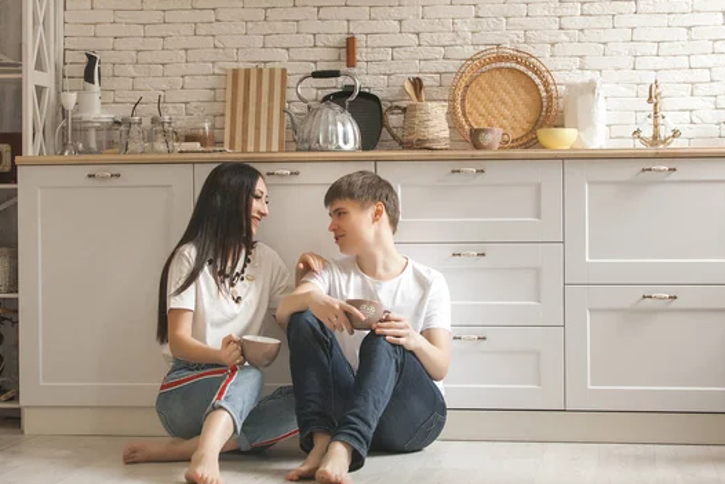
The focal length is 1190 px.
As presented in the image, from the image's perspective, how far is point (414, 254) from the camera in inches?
156

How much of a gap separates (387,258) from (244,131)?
3.51ft

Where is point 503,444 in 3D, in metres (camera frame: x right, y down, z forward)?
(0.46, 0.66, 3.91)

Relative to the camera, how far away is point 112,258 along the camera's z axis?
408 centimetres

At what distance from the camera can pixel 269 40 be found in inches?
182

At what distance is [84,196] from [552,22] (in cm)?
185

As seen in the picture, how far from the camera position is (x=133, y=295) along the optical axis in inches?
160

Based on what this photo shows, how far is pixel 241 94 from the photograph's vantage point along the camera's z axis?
460 cm

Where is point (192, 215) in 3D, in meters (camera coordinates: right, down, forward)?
(-0.55, -0.09, 3.89)

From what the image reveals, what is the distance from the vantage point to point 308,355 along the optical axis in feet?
11.5

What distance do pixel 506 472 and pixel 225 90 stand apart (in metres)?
1.97

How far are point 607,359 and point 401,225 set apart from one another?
0.80 m

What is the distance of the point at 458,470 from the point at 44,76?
2.24 metres

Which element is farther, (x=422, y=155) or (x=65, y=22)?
(x=65, y=22)

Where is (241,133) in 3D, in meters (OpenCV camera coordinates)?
(-0.46, -0.42, 4.58)

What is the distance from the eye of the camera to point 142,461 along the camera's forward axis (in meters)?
3.58

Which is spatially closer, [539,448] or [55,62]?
[539,448]

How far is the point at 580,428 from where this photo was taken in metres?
3.93

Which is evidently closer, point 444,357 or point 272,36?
point 444,357

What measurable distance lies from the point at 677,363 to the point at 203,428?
155cm

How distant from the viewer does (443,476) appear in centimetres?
340
